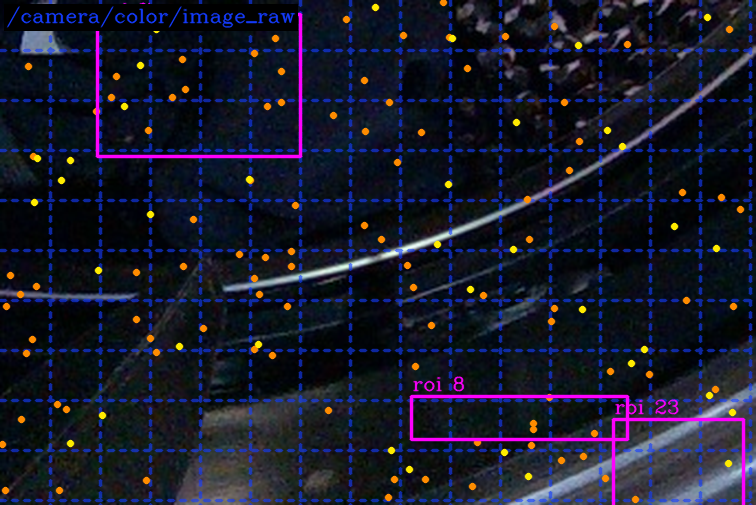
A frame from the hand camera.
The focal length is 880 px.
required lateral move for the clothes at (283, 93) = Left
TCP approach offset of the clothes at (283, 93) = 187 millimetres
